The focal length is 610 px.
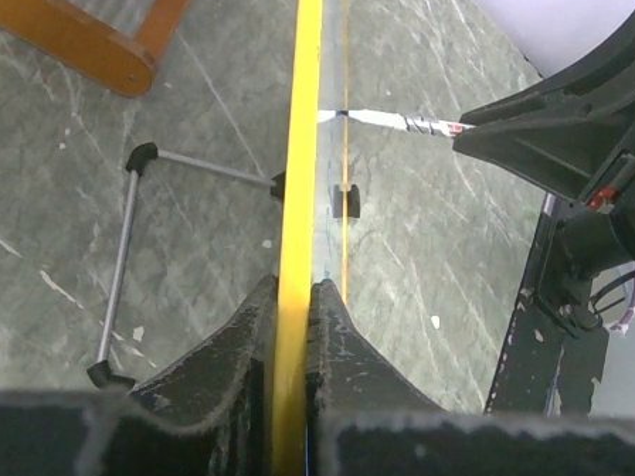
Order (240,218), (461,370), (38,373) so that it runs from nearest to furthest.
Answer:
(38,373)
(240,218)
(461,370)

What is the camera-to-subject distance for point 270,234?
0.423m

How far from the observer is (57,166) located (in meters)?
0.352

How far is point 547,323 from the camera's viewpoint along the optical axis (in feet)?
1.884

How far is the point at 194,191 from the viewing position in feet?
1.311

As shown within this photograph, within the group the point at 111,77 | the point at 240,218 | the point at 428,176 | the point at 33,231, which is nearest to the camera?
the point at 33,231

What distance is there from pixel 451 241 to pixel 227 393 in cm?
47.7

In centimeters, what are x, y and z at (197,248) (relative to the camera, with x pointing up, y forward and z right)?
(-0.6, 38.6, -7.5)

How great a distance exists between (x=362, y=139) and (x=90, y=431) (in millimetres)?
496

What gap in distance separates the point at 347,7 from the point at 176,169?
27.5cm

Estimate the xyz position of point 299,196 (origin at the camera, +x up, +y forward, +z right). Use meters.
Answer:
(0.009, 0.127, -0.004)

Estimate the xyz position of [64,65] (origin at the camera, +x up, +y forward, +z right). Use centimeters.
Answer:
(10.7, 37.6, -15.7)

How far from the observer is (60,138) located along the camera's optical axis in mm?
359

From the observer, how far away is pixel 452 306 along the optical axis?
20.10 inches

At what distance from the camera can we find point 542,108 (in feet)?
1.128

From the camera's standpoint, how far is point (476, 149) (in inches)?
14.17

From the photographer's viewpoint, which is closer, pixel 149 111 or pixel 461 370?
pixel 149 111

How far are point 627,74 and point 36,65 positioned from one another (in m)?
0.330

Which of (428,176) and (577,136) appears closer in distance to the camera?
(577,136)

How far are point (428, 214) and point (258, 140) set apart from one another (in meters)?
0.173

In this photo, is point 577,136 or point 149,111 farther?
point 149,111

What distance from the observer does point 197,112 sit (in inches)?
16.71

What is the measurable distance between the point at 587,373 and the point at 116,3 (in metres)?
0.520
